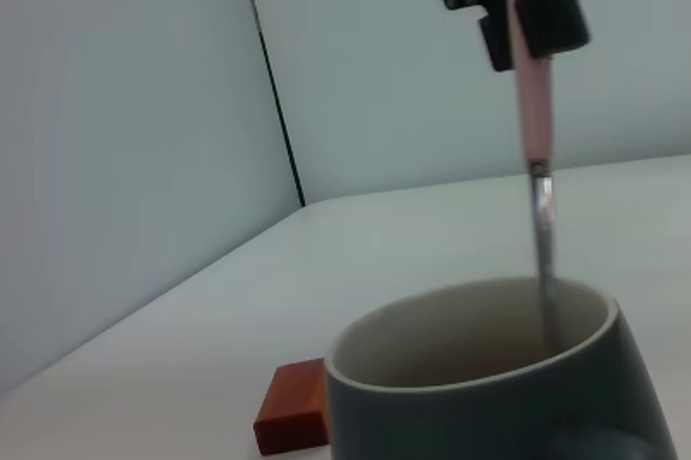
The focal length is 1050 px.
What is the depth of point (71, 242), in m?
0.685
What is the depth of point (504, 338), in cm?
29.8
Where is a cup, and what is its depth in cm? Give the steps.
Pixel: (473, 445)
Endpoints: (328, 403), (659, 403)
Size in pixels = 659 - 328 = 331 px
Real size ≈ 8.2 cm
Depth = focal length × real size / size in pixels = 1050 × 8.2 / 331 = 26.0 cm
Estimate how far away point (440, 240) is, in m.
0.720
